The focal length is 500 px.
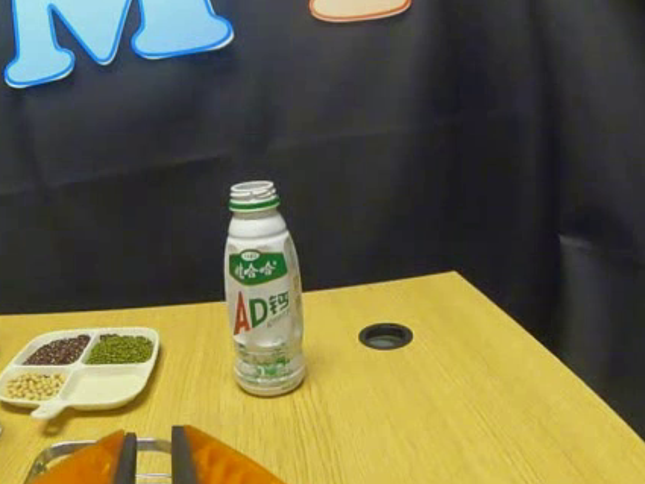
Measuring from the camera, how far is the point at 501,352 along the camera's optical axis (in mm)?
463

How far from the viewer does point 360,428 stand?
0.37 m

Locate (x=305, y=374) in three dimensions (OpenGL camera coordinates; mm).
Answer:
(-10, -141, -456)

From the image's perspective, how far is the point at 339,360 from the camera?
0.48 meters

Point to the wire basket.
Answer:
[154, 477]

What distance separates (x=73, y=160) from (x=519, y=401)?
661 mm

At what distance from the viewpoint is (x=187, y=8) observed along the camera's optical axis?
0.63m

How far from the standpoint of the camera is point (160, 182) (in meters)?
0.69

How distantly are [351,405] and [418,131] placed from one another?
0.51m

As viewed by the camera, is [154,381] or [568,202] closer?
[154,381]

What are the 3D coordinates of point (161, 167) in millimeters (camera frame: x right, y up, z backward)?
(-228, 124, -681)

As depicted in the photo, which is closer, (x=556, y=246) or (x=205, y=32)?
(x=205, y=32)

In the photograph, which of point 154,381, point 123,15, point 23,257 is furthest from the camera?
point 23,257

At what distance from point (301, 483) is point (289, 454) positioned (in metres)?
0.04

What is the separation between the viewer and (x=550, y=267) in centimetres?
80.3

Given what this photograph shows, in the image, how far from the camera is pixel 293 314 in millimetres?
399

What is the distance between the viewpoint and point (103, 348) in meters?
0.47

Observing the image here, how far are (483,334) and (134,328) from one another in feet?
1.25
